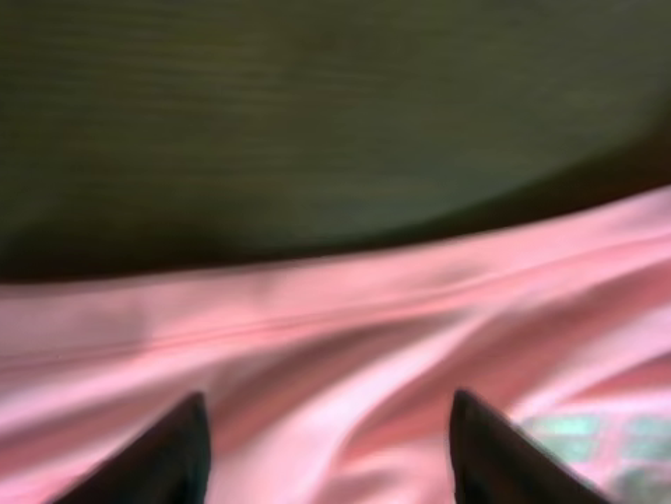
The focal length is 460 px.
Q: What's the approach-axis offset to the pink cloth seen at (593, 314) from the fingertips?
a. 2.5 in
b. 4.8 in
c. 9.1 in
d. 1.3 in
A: a
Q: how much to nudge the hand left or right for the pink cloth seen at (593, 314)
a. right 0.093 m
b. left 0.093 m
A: a
